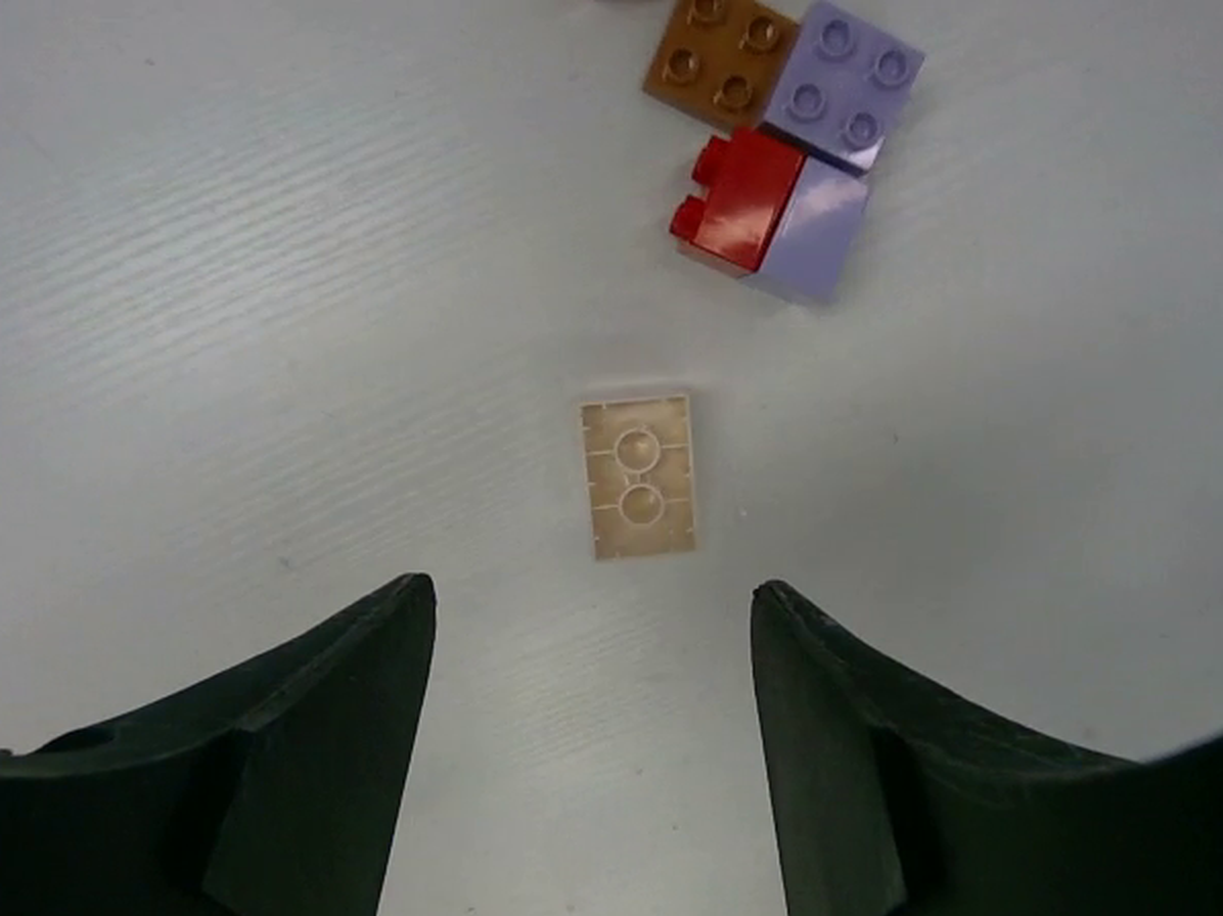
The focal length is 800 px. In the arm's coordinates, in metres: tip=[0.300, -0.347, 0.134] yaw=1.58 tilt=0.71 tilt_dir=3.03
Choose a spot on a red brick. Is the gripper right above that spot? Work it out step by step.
Red brick: pixel (737, 199)
Going straight down, the gripper lands at: (565, 499)
Offset right in the picture: about 0.044 m
Offset up in the picture: about 0.085 m
Picture right, in the arm's axes = (cos(yaw), sin(yaw)) = (cos(1.58), sin(1.58)) = (-0.009, 1.000)
Picture up, in the arm's axes = (-sin(yaw), cos(yaw)) = (-1.000, -0.009)
Move = offset right * picture right + offset up * picture up = 0.044 * (-0.009, 1.000) + 0.085 * (-1.000, -0.009) = (-0.085, 0.043) m
New position = tip + move = (0.300, -0.347) + (-0.085, 0.043) = (0.215, -0.304) m
Distance to move = sqrt((-0.085)^2 + 0.043^2) = 0.095 m
Lined up (within 0.02 m)? 0.095 >= 0.02, so no
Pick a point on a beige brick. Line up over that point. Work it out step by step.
Beige brick: pixel (641, 473)
Going straight down, the gripper lands at: (565, 499)
Offset right in the picture: about 0.021 m
Offset up in the picture: about 0.011 m
Picture right, in the arm's axes = (cos(yaw), sin(yaw)) = (cos(1.58), sin(1.58)) = (-0.009, 1.000)
Picture up, in the arm's axes = (-sin(yaw), cos(yaw)) = (-1.000, -0.009)
Move = offset right * picture right + offset up * picture up = 0.021 * (-0.009, 1.000) + 0.011 * (-1.000, -0.009) = (-0.011, 0.021) m
New position = tip + move = (0.300, -0.347) + (-0.011, 0.021) = (0.289, -0.326) m
Distance to move = sqrt((-0.011)^2 + 0.021^2) = 0.024 m
Lined up before the move (within 0.02 m)? 0.024 >= 0.02, so no
